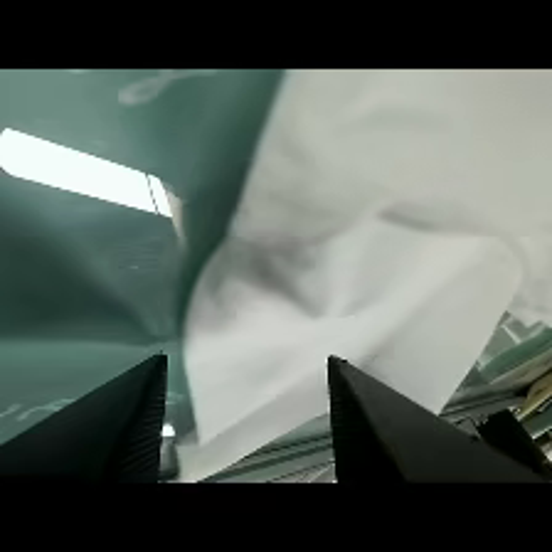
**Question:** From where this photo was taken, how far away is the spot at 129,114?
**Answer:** Estimated at 0.111 m.

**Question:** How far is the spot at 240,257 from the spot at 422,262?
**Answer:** About 0.093 m.

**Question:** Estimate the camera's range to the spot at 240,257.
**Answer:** It's roughly 0.165 m from the lens.

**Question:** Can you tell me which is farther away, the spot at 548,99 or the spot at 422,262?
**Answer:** The spot at 422,262, by depth.

